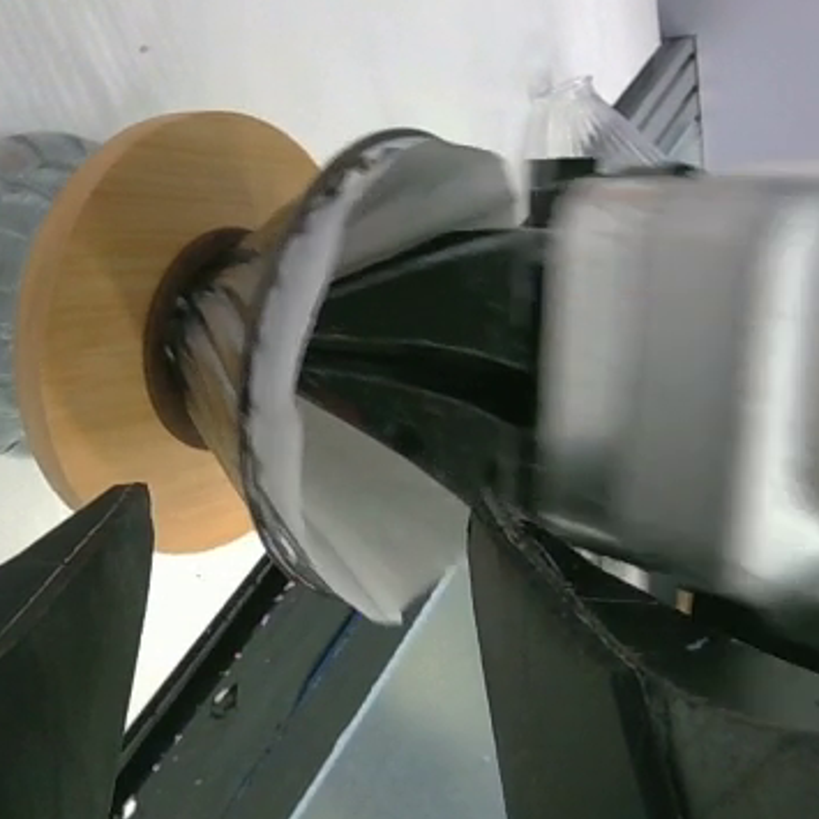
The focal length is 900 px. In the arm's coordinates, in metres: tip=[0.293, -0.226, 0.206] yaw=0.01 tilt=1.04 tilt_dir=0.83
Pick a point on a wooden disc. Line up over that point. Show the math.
Wooden disc: pixel (178, 178)
Where the gripper would land: (305, 516)
Gap right in the picture ≈ 0.043 m (measured in the arm's xy plane; from this camera angle, the point appears left of the landing spot)
Gap up in the picture ≈ 0.059 m
Picture right, in the arm's axes = (cos(yaw), sin(yaw)) = (cos(0.01), sin(0.01)) = (1.000, 0.010)
Picture up, in the arm's axes = (-sin(yaw), cos(yaw)) = (-0.010, 1.000)
Move = gap right * picture right + gap up * picture up = 0.043 * (1.000, 0.010) + 0.059 * (-0.010, 1.000) = (0.042, 0.059) m
Goal = tip + move = (0.293, -0.226) + (0.042, 0.059) = (0.335, -0.167) m
Length of the move = sqrt(0.042^2 + 0.059^2) = 0.072 m
Lined up already (within 0.02 m)? 0.072 >= 0.02, so no
